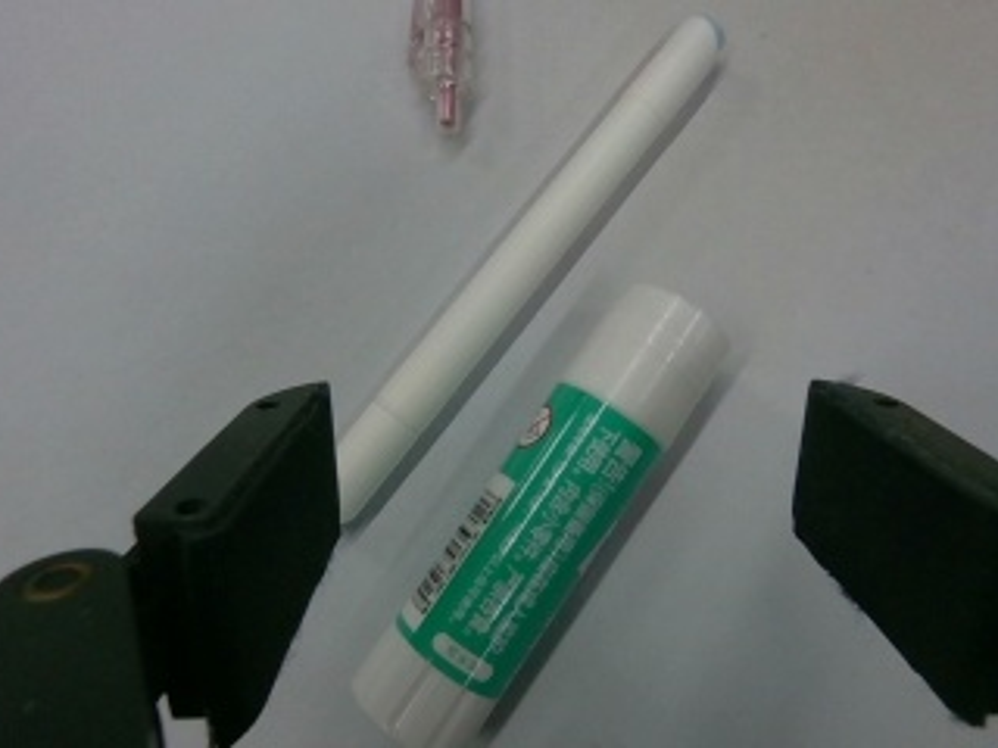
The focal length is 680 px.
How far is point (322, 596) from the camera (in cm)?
14.7
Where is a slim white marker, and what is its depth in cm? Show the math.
Pixel: (435, 369)
Opposite edges: (497, 247), (540, 282)
Size in pixels = sqrt((540 - 497)^2 + (282 - 247)^2) = 55 px
Real size: about 1.3 cm
Distance from the camera = focal length * real size / size in pixels = 680 * 1.3 / 55 = 16.1 cm
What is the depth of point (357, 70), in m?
0.176
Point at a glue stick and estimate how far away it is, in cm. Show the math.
Pixel: (444, 662)
Opposite edges: (488, 484), (591, 554)
Size in pixels = sqrt((591 - 488)^2 + (554 - 484)^2) = 125 px
Real size: about 2.3 cm
Distance from the camera = focal length * real size / size in pixels = 680 * 2.3 / 125 = 12.5 cm
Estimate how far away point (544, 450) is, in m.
0.127
